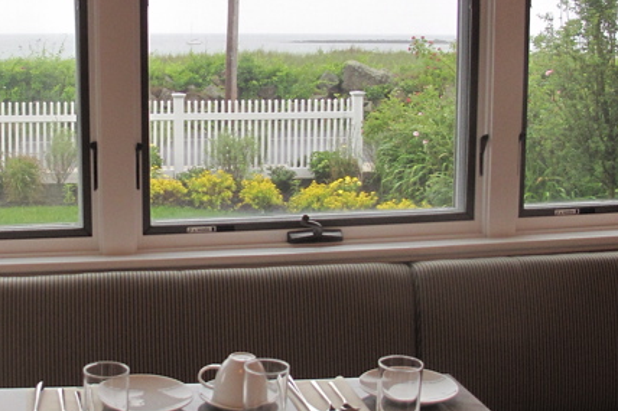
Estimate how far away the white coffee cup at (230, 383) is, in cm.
202.0
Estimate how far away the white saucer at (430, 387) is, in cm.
215.0
